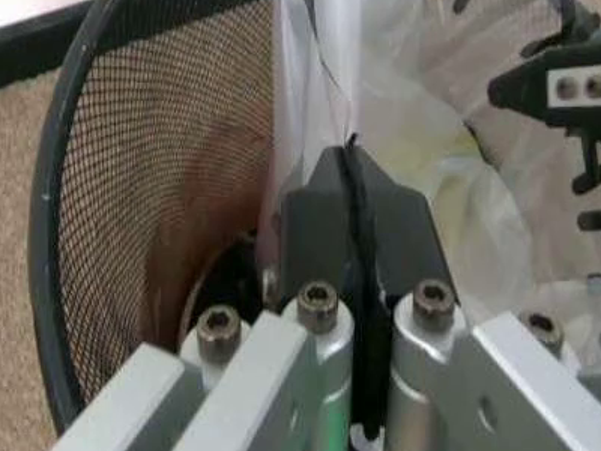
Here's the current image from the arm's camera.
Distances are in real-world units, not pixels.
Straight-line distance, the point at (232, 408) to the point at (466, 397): four centimetres.
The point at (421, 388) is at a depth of nine centimetres.
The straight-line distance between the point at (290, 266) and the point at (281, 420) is three centimetres.
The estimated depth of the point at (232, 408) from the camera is seven centimetres.
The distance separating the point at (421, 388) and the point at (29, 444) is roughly thirty-six centimetres.
